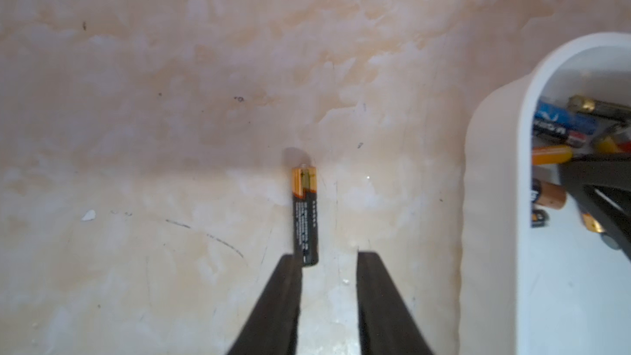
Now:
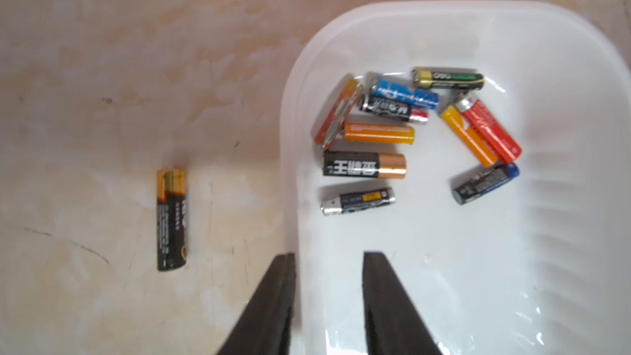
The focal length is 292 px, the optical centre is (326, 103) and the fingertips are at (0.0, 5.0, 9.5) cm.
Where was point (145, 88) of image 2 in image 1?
[274, 88]
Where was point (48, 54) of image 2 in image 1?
[184, 53]
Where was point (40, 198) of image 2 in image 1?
[179, 191]
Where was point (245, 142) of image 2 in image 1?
[368, 143]
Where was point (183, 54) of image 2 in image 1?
[308, 56]
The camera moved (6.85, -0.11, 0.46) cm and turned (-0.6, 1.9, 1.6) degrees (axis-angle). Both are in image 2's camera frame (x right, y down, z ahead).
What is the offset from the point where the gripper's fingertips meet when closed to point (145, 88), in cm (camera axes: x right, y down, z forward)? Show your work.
In image 1: (274, 88)
Lens distortion: small
With the camera's turn undone = (274, 88) rotated by (0.6, -1.9, -1.6) degrees = (263, 86)
Disparity in x = 263 − 145 = 118 px
Pixels from centre = 263 − 326 = -63 px
Depth = (focal length × move right − pixels from centre × move ahead) ÷ disparity = (292 × 6.85 − (-63) × 0.46) ÷ 118 = (2000.2 − (-28.98)) ÷ 118 = 2029.18 ÷ 118 = 17.2 cm
Right of the camera = (x − centre x) × depth ÷ focal length = (145 − 326) × 17.2 ÷ 292 = -10.7 cm
Down from the camera = (y − centre y) × depth ÷ focal length = (88 − 103) × 17.2 ÷ 292 = -0.9 cm
Offset = (right, down, depth) − fingertips = (-10.7, -0.9, 17.2) − (0.0, 5.0, 9.5) = (-10.7, -5.9, 7.7) cm
Between the fingers? no
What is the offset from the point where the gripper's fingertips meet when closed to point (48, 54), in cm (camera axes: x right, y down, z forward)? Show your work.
In image 1: (184, 53)
Lens distortion: small
With the camera's turn undone = (184, 53) rotated by (0.6, -1.9, -1.6) degrees = (170, 53)
Disparity in x = 170 − 48 = 122 px
Pixels from centre = 170 − 326 = -156 px
Depth = (focal length × move right − pixels from centre × move ahead) ÷ disparity = (292 × 6.85 − (-156) × 0.46) ÷ 122 = (2000.2 − (-71.76)) ÷ 122 = 2071.96 ÷ 122 = 17.0 cm
Right of the camera ≈ -16.2 cm
Down from the camera ≈ -2.7 cm
Offset = (right, down, depth) − fingertips = (-16.2, -2.7, 17.0) − (0.0, 5.0, 9.5) = (-16.2, -7.7, 7.5) cm
Between the fingers? no
